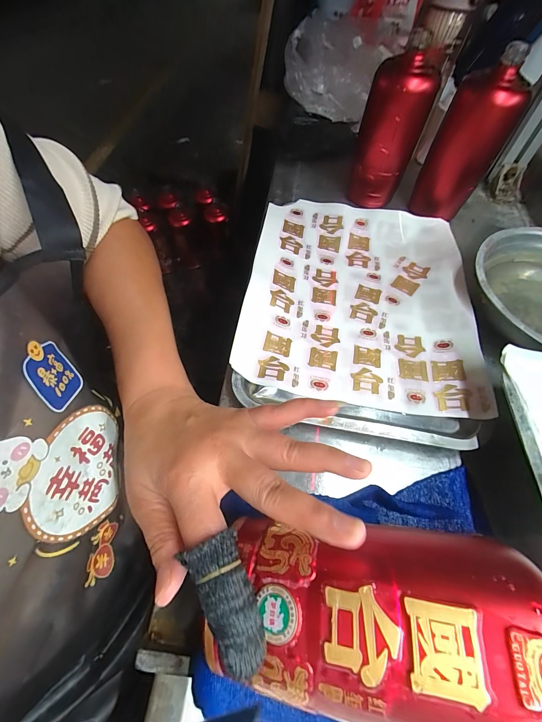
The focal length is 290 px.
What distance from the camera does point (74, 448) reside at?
195mm

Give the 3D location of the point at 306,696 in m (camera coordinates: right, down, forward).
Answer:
(0.016, 0.148, 0.129)

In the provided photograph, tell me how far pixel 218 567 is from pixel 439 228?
0.483 metres

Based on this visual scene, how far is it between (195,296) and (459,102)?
77.6 centimetres

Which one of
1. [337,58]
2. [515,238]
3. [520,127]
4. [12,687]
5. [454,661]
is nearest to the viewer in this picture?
[454,661]

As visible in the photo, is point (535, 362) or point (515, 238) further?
point (515, 238)

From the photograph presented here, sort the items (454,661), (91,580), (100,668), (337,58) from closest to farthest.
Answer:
(454,661) < (91,580) < (100,668) < (337,58)

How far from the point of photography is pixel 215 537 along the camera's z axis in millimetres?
144

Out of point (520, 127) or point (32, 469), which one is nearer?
point (32, 469)

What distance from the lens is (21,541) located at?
0.541 ft

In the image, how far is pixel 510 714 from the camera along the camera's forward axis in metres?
0.108

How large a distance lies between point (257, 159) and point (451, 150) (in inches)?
36.57

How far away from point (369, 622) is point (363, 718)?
0.155ft

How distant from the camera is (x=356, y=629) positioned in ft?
0.415

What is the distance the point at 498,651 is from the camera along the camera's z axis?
0.373ft

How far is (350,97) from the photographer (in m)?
0.609

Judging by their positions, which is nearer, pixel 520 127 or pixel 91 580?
pixel 91 580

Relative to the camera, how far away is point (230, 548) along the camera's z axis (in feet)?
0.480

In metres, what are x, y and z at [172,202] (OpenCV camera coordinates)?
(-0.291, -0.467, 0.873)

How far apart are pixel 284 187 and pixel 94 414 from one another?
1.510 feet

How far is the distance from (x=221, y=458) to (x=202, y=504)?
0.025 metres

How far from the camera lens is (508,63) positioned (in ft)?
1.115

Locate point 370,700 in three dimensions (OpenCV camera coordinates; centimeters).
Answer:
(4.1, 14.0, 12.0)
